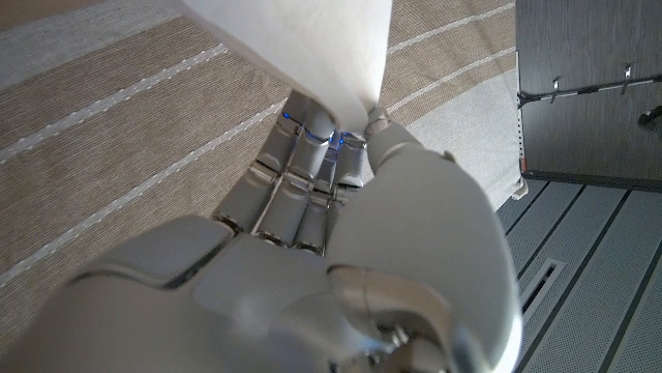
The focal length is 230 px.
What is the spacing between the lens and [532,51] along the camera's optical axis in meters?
1.516

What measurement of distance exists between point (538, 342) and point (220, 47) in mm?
1574

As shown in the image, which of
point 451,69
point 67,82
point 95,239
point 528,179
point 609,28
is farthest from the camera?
point 528,179

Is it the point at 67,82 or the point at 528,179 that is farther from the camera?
the point at 528,179

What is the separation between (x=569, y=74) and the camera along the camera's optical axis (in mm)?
1435

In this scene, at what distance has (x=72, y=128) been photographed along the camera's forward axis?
0.997ft

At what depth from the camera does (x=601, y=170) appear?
1.549 metres

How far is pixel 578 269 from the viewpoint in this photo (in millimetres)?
1237

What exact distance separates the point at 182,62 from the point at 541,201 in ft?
7.212

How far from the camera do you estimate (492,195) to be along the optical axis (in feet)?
2.651

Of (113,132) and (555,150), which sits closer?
(113,132)

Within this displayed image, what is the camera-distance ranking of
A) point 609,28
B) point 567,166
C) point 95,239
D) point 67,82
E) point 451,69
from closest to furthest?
point 67,82 < point 95,239 < point 451,69 < point 609,28 < point 567,166

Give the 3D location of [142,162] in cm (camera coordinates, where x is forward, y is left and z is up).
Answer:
(34.2, 28.8, 4.5)

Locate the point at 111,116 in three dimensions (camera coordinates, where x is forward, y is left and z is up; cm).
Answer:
(31.9, 31.1, 10.0)

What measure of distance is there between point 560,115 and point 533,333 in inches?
52.88

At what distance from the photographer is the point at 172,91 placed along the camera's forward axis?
1.134ft

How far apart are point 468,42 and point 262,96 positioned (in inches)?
23.27

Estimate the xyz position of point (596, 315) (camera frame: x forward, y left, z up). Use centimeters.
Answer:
(106.1, -120.4, -51.4)

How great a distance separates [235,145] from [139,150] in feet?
0.432

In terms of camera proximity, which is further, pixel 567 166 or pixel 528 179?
pixel 528 179

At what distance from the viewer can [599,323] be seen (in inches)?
40.73

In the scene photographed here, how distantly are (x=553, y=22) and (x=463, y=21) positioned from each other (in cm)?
134.1

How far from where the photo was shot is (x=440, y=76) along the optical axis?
60.4 cm
